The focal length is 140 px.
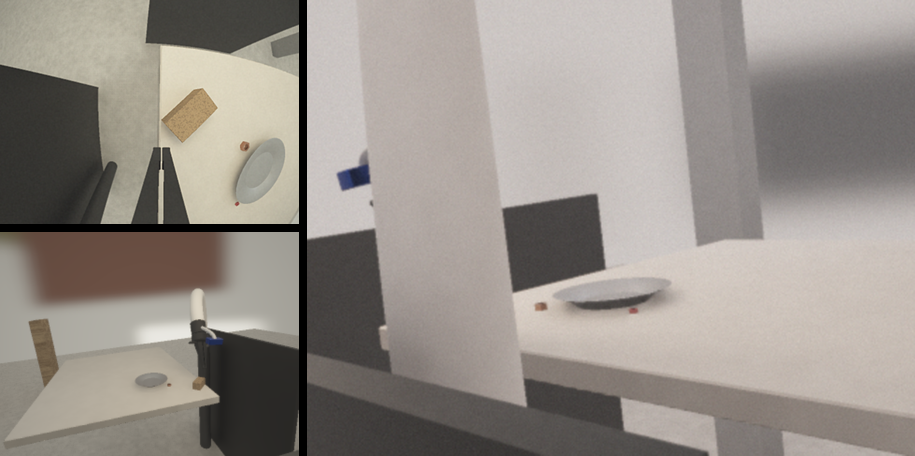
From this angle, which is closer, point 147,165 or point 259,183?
point 259,183

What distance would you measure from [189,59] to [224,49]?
1044 millimetres

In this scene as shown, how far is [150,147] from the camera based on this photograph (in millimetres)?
1067

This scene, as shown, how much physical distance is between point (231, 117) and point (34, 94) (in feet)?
1.65

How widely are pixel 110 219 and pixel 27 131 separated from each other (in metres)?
1.38

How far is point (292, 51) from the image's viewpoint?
2.460ft

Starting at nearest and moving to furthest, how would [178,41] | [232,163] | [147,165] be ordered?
[232,163] < [178,41] < [147,165]

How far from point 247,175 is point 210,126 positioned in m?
0.14

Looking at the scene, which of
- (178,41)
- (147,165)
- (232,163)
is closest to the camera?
(232,163)

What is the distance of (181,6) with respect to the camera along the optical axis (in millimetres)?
487

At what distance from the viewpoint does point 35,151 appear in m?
0.32

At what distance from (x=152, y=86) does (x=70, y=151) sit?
717 millimetres

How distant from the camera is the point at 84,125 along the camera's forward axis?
73.4 centimetres

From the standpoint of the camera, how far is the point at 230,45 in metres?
0.85

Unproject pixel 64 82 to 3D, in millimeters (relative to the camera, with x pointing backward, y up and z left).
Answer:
(-506, 123, 364)

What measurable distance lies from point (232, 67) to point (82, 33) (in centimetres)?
119.0

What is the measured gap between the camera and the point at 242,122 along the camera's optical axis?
0.19m

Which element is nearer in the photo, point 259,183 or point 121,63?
point 259,183

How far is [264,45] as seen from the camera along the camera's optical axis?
1.03m

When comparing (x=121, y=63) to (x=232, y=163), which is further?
(x=121, y=63)

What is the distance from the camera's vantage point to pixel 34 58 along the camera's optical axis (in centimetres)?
93.1

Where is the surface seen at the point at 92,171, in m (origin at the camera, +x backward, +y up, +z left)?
(-0.804, -0.385, 0.382)

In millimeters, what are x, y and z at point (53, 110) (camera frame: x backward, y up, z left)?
(-436, 4, 360)
